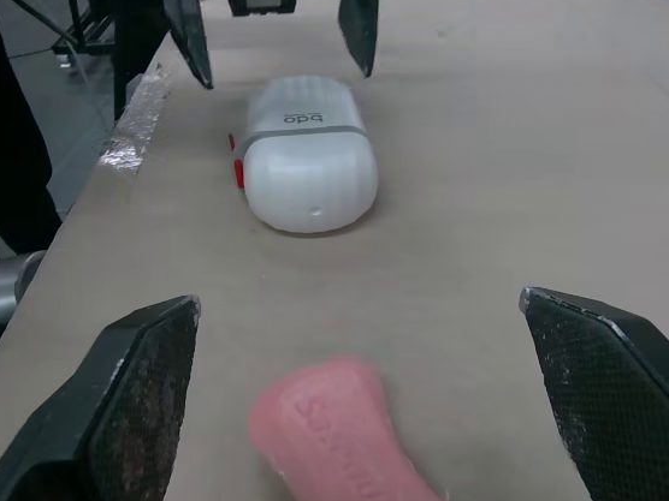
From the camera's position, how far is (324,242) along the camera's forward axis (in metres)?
0.233

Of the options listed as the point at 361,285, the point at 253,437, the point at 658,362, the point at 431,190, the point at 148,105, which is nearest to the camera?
the point at 658,362

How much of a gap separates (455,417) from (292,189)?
11.8cm

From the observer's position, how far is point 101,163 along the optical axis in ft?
0.923

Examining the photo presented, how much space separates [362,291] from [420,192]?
0.257 ft

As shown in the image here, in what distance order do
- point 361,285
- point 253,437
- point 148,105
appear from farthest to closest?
point 148,105, point 361,285, point 253,437

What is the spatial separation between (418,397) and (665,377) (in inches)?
4.47

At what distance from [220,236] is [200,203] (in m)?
0.030

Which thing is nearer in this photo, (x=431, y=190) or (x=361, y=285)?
(x=361, y=285)

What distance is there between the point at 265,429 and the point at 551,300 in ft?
0.315

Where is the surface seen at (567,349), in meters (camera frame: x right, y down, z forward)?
(0.041, 0.017, 0.083)

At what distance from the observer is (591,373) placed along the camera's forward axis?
0.076m

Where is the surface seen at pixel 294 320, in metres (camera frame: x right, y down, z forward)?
(-0.017, 0.029, 0.197)

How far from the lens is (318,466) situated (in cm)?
13.2

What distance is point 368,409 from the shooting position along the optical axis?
146 millimetres

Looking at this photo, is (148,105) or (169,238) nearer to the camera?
(169,238)

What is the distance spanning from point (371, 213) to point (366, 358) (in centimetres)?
9.0

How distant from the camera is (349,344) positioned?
0.614ft

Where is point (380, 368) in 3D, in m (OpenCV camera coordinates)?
(0.018, 0.045, 0.179)

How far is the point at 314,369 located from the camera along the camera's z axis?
158 mm

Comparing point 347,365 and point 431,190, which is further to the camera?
point 431,190

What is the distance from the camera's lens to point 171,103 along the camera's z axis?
33.3cm

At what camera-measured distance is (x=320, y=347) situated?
0.186 metres
